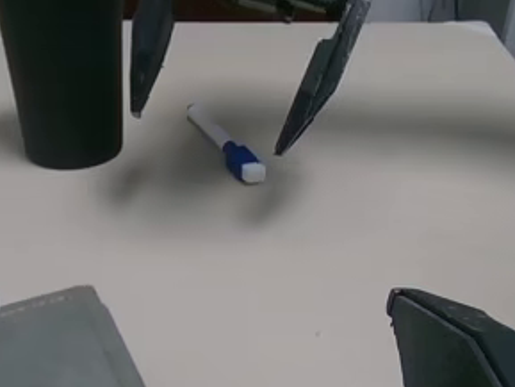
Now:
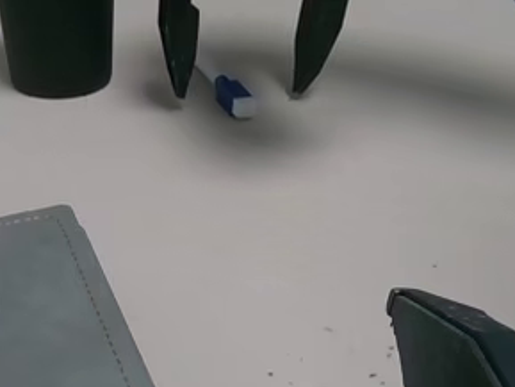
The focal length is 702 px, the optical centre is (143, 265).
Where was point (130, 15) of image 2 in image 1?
hidden
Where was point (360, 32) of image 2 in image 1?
[360, 87]
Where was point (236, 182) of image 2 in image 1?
[248, 249]
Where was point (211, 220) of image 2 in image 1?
[226, 288]
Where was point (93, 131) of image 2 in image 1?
[107, 201]
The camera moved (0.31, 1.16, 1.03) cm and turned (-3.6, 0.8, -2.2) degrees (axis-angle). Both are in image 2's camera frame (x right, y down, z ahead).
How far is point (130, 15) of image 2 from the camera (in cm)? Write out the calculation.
Match in image 1: hidden, so can't triangulate
Depth ≈ 52.4 cm
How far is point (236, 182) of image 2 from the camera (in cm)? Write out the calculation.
Match in image 1: (248, 249)
Lens distortion: small
Corrected for the turn = (248, 249) rotated by (3.6, -0.8, 2.2) degrees = (240, 209)
Disparity in y = 209 − 182 = 27 px
Pixels from centre = 209 − 265 = -56 px
Depth = (focal length × move down − pixels from centre × move ahead) ÷ disparity = (702 × 1.16 − (-56) × 1.03) ÷ 27 = (814.32 − (-57.68)) ÷ 27 = 872 ÷ 27 = 32.3 cm
